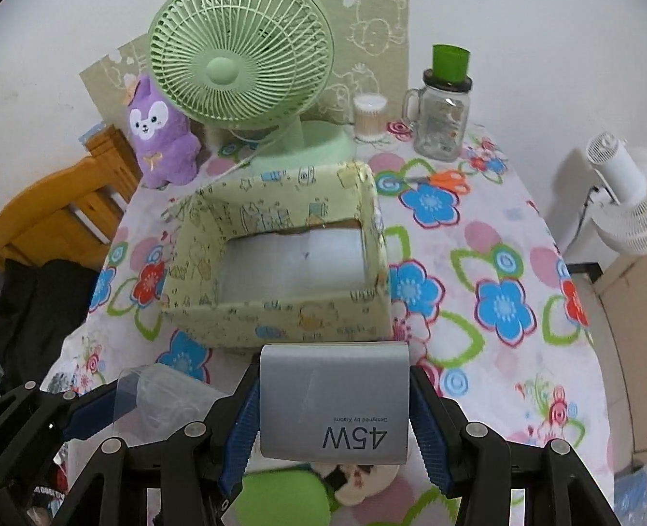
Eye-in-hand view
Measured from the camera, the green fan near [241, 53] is twenty-three centimetres away.
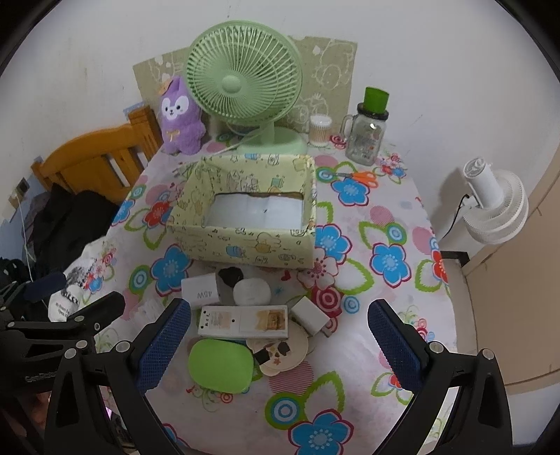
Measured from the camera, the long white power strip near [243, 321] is twenty-six centimetres away.
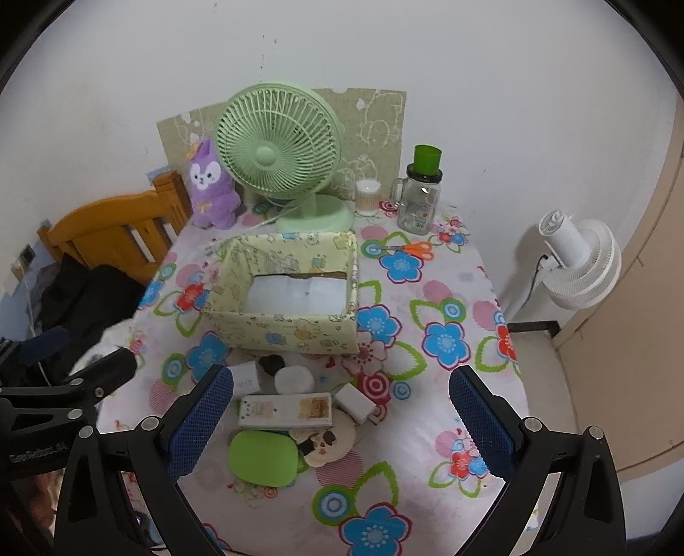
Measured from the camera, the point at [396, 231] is fifty-five centimetres away.
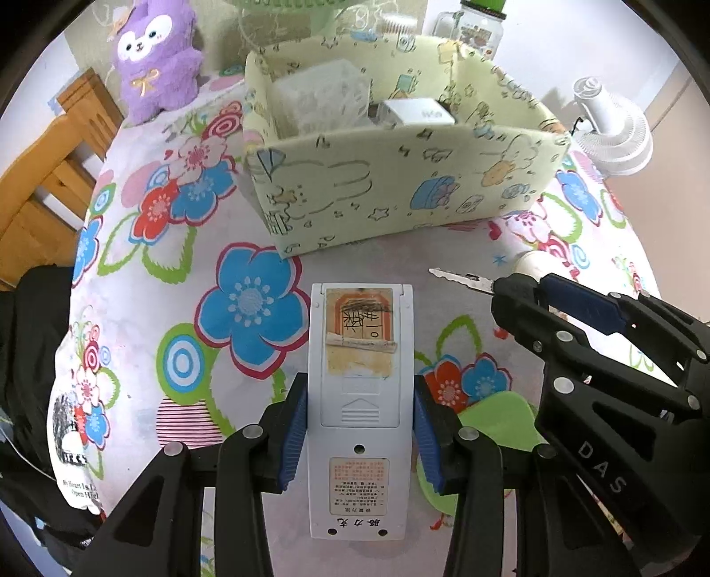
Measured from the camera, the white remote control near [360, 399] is ten centimetres away.
